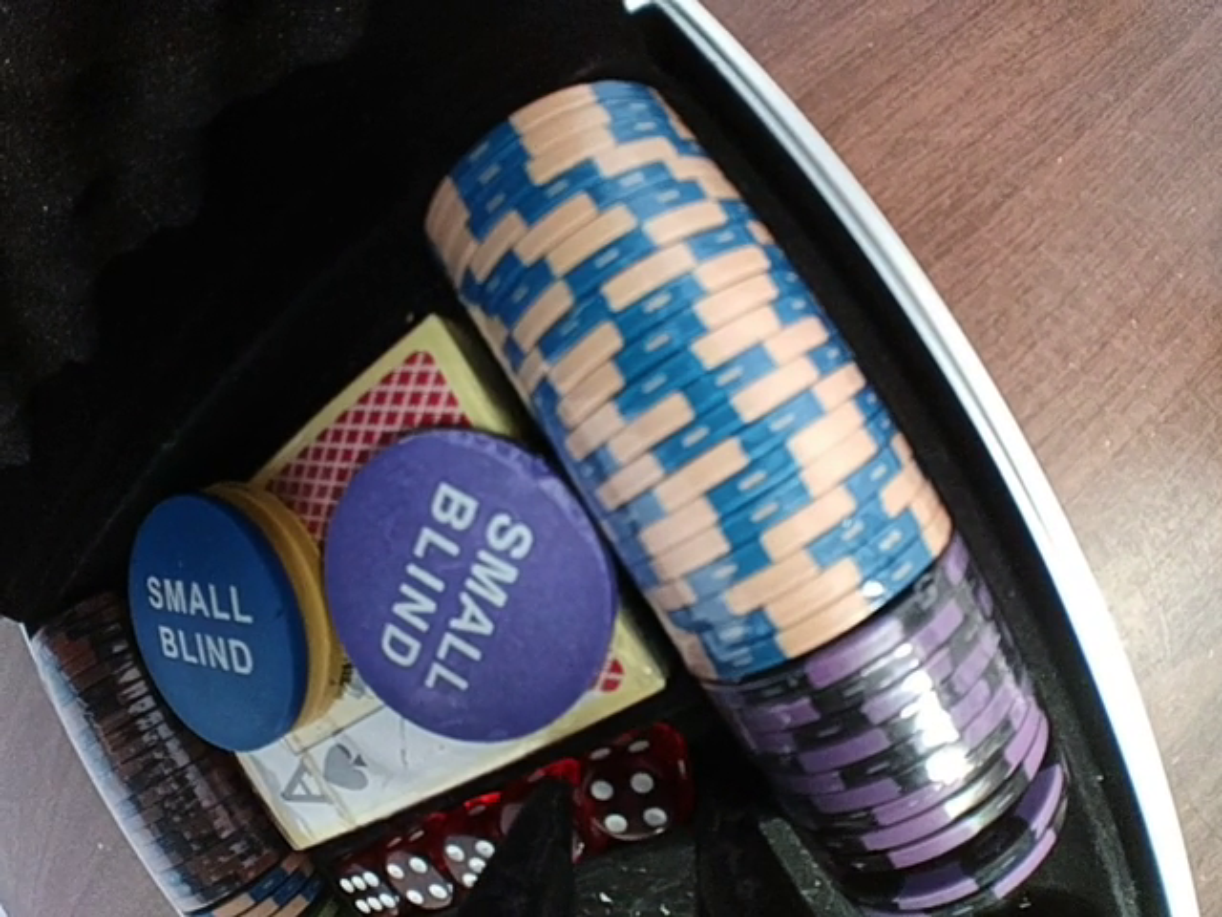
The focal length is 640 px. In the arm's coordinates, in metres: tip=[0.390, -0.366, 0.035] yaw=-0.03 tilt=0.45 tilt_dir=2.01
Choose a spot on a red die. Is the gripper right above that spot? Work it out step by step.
Red die: pixel (638, 793)
Where the gripper would land: (638, 801)
Error right in the picture ≈ 0.000 m
Error up in the picture ≈ 0.001 m
Picture right, in the arm's axes = (cos(yaw), sin(yaw)) = (cos(-0.03), sin(-0.03)) = (1.000, -0.030)
Picture up, in the arm's axes = (-sin(yaw), cos(yaw)) = (0.030, 1.000)
Move = error right × picture right + error up × picture up = 0.000 × (1.000, -0.030) + 0.001 × (0.030, 1.000) = (0.000, 0.001) m
Goal = tip + move = (0.390, -0.366) + (0.000, 0.001) = (0.390, -0.365) m
Length of the move = √(0.000² + 0.001²) = 0.001 m
Lined up (within 0.02 m)? 0.001 < 0.02, so yes
